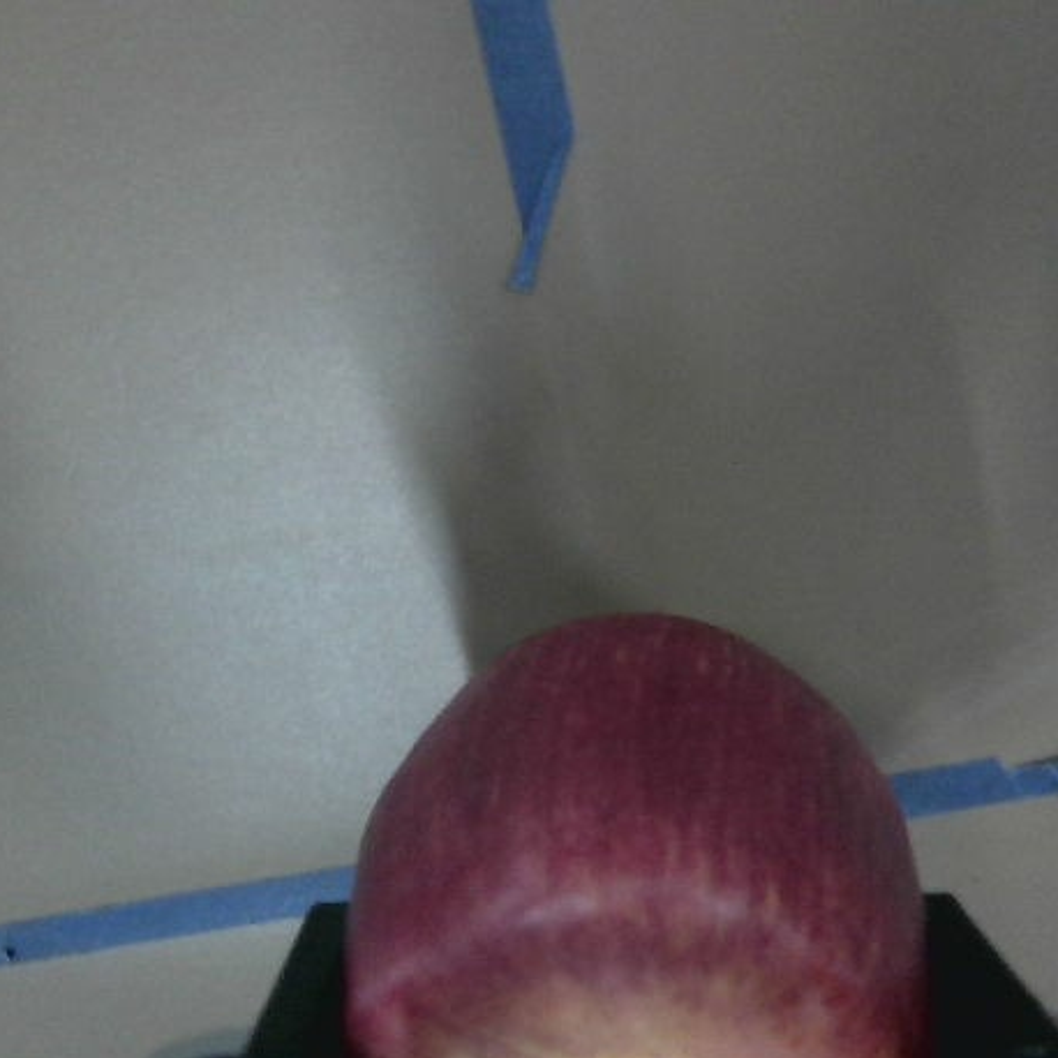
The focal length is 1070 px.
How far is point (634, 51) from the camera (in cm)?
14.1
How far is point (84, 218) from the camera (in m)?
0.154
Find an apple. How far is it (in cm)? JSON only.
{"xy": [638, 895], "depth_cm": 10.5}
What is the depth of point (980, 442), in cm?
16.0
